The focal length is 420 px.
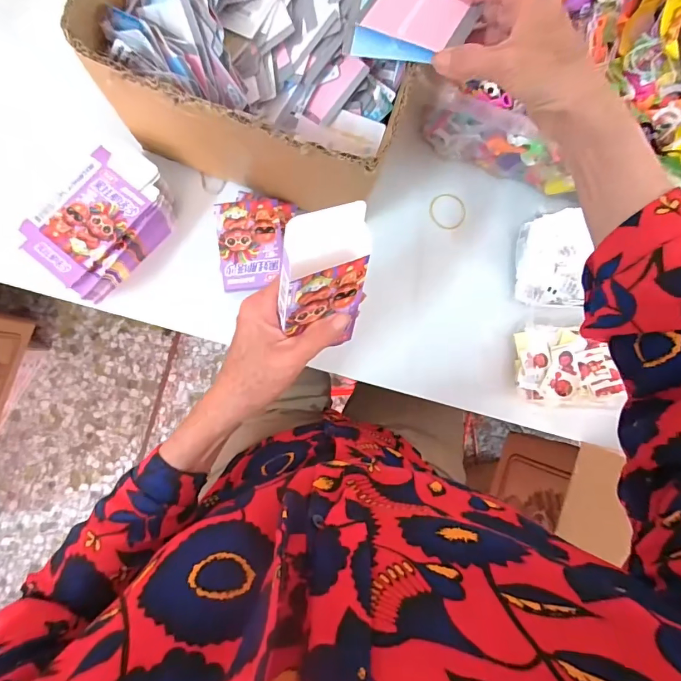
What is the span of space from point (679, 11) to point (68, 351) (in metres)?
1.248

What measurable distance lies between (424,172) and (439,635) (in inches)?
17.64

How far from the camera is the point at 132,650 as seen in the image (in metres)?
0.199

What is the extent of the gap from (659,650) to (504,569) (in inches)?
2.85

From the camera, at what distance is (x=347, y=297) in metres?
0.315

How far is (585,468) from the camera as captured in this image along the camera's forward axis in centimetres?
48.5

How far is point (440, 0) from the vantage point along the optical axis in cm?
33.9

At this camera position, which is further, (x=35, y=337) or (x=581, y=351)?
(x=35, y=337)

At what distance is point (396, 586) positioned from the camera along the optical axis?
9.85 inches

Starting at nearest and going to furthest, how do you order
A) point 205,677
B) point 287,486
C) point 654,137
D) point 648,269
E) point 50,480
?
point 205,677, point 648,269, point 287,486, point 654,137, point 50,480

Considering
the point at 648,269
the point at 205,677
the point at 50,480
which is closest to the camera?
the point at 205,677

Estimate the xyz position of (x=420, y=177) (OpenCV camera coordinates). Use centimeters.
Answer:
(9.5, -19.2, 49.3)

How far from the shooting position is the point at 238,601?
0.236 metres

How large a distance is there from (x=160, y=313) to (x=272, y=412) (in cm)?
18.1

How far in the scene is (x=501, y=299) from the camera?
511 millimetres

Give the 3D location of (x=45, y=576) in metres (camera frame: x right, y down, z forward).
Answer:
(-0.210, 0.168, 0.299)

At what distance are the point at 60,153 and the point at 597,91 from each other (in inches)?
22.97

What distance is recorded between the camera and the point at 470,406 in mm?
494

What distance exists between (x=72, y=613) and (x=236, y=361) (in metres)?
0.201

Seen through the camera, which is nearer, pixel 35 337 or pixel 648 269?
pixel 648 269

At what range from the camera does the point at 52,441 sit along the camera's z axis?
3.380 ft

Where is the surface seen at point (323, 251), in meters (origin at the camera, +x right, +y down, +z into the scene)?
(-0.011, -0.058, 0.275)

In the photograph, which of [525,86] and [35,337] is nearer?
[525,86]
